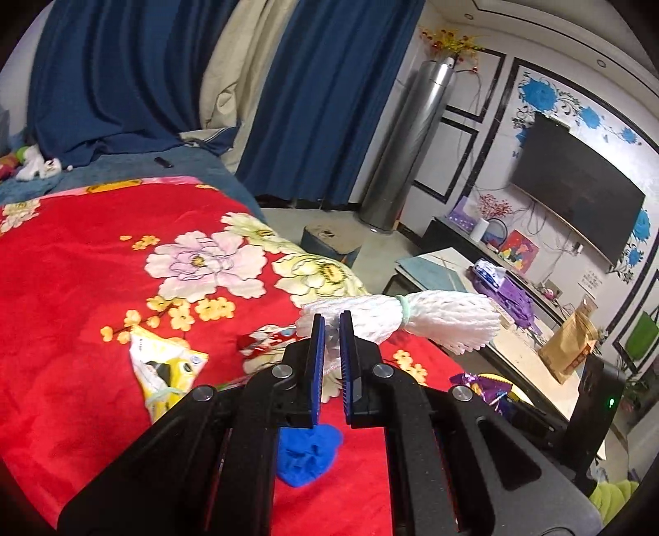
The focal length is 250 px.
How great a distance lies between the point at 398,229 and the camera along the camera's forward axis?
2699 millimetres

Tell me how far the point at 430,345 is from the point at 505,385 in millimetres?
155

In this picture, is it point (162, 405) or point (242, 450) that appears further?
point (162, 405)

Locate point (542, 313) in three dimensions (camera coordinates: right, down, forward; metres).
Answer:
(1.592, 0.380, 1.370)

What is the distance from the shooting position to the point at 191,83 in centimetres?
100.9

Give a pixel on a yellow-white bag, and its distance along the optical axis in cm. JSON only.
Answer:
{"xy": [165, 367], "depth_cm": 16.4}

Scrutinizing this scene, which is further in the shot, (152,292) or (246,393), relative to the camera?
(152,292)

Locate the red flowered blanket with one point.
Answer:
[62,289]

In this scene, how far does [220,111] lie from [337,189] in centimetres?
129.8

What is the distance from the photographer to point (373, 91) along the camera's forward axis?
5.781ft

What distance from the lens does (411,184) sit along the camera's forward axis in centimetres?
231.7

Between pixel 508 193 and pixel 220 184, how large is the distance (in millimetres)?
2217

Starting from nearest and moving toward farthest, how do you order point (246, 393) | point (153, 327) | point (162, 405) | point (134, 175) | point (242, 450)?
point (242, 450), point (246, 393), point (162, 405), point (153, 327), point (134, 175)

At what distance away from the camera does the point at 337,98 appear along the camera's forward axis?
168.9 centimetres

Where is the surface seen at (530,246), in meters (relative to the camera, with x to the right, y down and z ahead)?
(1.730, -0.137, 1.677)

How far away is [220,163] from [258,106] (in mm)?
699

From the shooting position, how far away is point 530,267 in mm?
1676

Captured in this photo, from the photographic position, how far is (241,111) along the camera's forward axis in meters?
1.26

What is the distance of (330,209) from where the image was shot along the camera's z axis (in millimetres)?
2428
